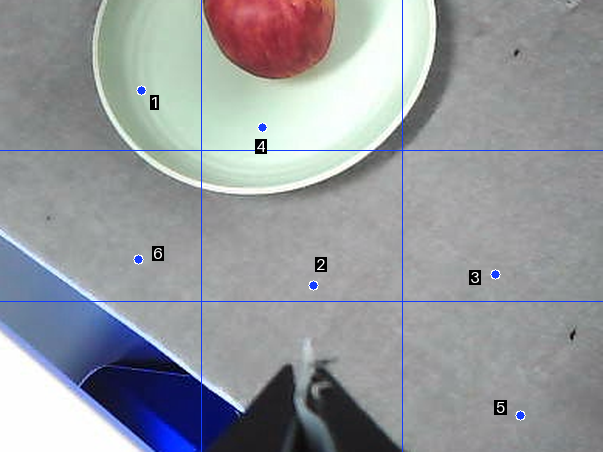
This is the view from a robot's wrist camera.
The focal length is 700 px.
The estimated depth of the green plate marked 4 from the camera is 413 mm.
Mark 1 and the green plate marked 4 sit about 77 mm from each other.
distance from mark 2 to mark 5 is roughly 126 mm
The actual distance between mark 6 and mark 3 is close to 200 mm.
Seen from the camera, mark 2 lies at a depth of 386 mm.
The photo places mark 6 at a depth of 403 mm.
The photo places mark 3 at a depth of 374 mm.
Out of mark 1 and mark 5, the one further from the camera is mark 1.
